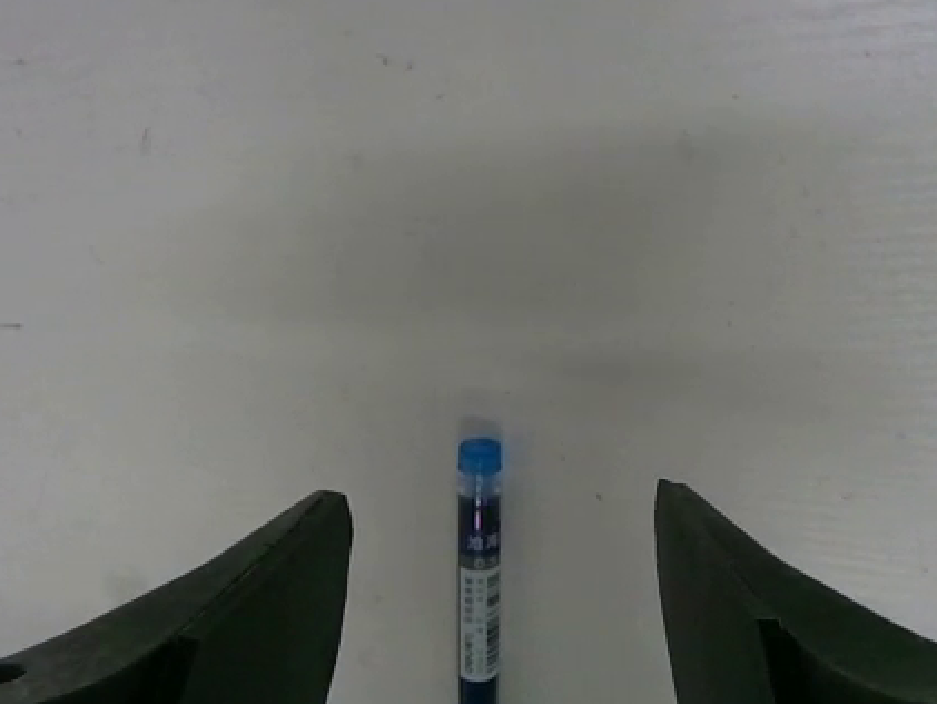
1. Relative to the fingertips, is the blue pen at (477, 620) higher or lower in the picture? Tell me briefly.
The blue pen at (477, 620) is lower in the picture.
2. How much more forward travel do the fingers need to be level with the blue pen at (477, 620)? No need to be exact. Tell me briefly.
Approx. 1 cm.
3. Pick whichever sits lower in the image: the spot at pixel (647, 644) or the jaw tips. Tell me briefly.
In the image, the spot at pixel (647, 644) appears lower than the jaw tips.
